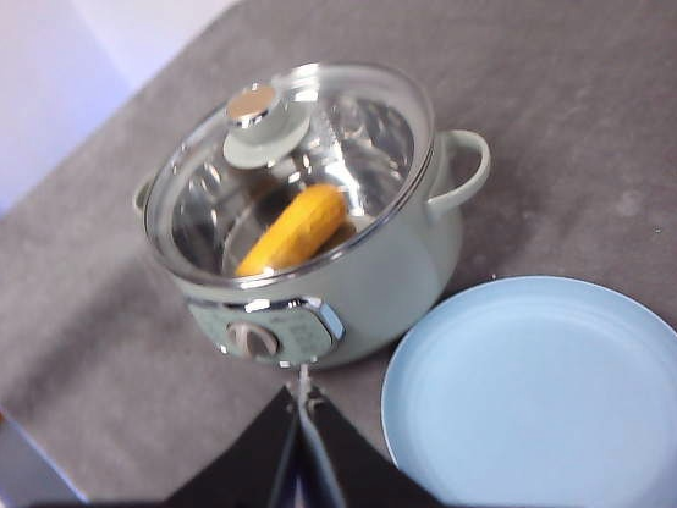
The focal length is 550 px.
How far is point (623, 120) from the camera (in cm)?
51.0
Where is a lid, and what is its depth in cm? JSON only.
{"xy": [335, 137], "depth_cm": 49.8}
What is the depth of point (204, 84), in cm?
85.2
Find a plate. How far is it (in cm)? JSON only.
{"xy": [533, 390], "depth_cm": 38.7}
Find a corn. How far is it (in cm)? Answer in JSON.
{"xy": [313, 216], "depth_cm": 45.8}
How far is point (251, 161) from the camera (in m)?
0.41
